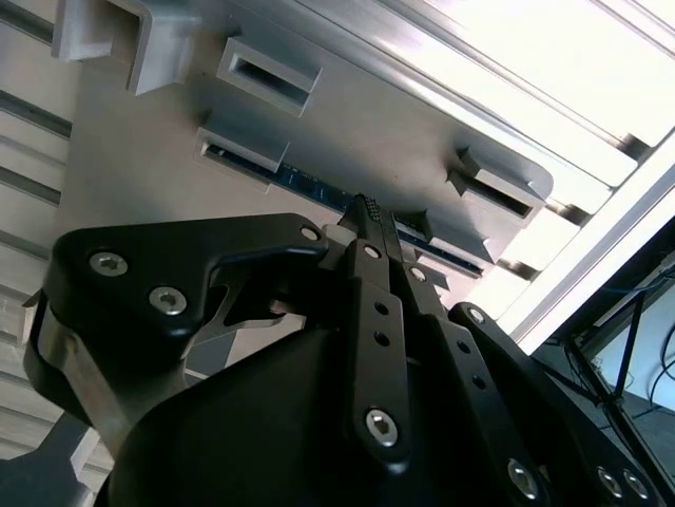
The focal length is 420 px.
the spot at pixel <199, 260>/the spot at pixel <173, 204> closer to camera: spot at pixel <199, 260>
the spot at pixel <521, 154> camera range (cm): 19.7
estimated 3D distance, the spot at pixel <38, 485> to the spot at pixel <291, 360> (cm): 9.0
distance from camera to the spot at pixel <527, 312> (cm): 24.7
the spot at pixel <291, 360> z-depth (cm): 8.0
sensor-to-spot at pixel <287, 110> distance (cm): 16.2
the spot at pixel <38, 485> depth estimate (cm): 11.2
